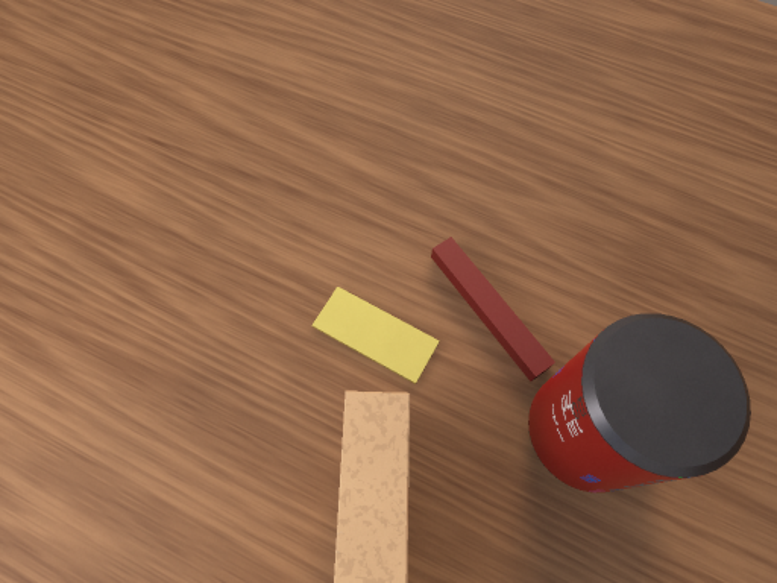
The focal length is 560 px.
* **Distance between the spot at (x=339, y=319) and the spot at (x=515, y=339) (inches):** 4.5 inches
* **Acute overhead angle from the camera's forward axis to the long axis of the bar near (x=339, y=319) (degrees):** 61 degrees
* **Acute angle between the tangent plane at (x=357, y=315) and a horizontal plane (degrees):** 0 degrees
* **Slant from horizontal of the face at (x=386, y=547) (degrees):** 0 degrees
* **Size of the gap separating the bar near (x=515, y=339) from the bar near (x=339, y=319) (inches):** 1.3 inches
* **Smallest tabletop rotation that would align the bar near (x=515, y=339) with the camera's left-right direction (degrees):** 55 degrees
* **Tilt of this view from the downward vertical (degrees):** 23 degrees
